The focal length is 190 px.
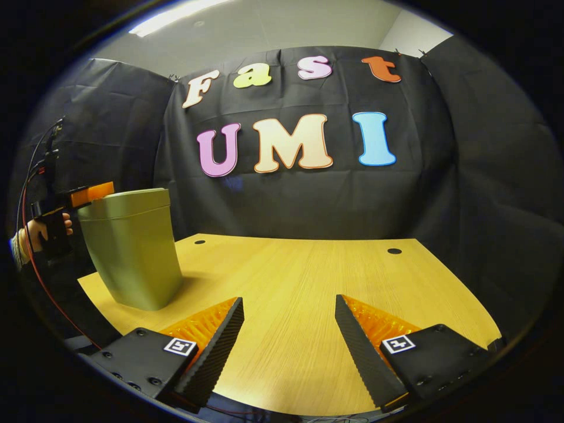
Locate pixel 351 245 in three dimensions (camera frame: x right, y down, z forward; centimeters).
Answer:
(25.0, 13.2, 65.2)

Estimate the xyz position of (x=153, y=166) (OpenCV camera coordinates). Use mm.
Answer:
(-780, -335, 967)

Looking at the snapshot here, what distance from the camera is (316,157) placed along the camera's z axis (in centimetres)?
78.6

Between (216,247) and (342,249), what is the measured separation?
488 millimetres

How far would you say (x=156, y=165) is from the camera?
0.968 meters

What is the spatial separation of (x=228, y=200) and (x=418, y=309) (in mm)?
920

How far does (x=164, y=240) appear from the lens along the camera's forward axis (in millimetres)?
374

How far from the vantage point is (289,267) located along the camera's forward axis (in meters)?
0.509

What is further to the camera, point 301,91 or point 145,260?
point 301,91

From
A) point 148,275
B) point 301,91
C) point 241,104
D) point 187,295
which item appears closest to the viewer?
point 148,275

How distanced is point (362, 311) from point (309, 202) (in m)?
0.724

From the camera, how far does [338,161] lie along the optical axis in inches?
29.80

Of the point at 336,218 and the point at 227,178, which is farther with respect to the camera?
the point at 227,178

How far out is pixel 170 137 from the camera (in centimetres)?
97.6

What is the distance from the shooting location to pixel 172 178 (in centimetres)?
101.0

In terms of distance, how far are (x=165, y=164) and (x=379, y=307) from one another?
1.241 metres

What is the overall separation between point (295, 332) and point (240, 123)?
98.6 cm

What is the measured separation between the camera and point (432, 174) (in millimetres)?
608

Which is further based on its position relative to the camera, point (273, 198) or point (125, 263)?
point (273, 198)

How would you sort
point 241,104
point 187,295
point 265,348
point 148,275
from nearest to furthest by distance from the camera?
point 265,348, point 148,275, point 187,295, point 241,104

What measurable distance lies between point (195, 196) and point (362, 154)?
0.873 metres

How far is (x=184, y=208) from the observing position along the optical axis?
1.048m

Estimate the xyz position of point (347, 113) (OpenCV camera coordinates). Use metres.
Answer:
(0.281, -0.493, 0.714)
